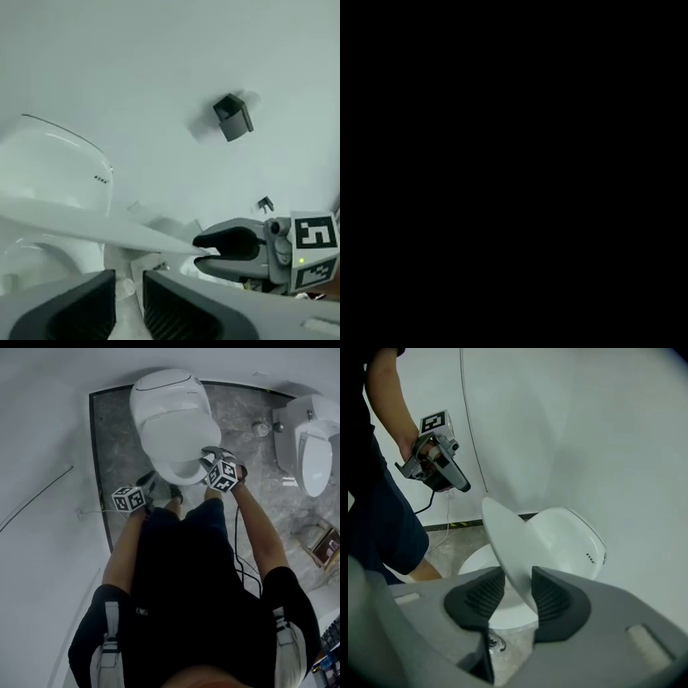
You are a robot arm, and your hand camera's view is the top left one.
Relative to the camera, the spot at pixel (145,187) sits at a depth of 102.6cm.
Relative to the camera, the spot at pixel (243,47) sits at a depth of 70.4cm.
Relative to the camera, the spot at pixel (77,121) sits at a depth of 65.0cm.
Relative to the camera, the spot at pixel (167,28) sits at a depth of 56.5cm.
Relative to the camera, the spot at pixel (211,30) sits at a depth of 62.0cm.
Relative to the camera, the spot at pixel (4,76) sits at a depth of 43.2cm.
